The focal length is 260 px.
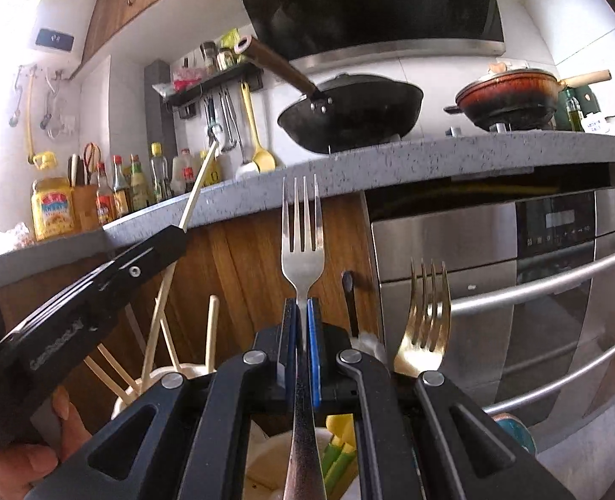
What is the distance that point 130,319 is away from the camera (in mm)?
441

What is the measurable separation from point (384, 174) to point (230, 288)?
26.0 cm

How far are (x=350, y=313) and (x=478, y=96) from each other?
568 millimetres

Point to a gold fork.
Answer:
[426, 326]

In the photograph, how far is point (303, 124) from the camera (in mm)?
505

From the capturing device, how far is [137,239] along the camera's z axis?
360 millimetres

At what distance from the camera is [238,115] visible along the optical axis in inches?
33.14

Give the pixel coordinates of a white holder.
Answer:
(193,370)

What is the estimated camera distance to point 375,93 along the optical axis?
42.9cm

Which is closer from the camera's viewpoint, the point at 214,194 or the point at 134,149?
the point at 214,194

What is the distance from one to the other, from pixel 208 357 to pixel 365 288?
22.6 cm

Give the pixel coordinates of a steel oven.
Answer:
(515, 283)

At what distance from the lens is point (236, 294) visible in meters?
0.371

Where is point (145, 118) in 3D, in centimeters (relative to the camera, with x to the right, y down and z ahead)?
(-69.1, -56.1, 85.9)

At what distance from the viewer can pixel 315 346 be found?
0.288 feet

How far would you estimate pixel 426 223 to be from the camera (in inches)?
11.46

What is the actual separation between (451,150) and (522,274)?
0.665 feet

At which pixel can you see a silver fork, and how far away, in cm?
(303, 266), 14.0 cm

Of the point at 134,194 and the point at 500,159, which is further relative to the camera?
the point at 134,194

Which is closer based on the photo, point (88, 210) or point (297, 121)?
point (297, 121)

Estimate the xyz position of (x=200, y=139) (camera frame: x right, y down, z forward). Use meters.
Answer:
(-0.424, -0.439, 0.912)

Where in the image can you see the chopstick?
(200, 181)
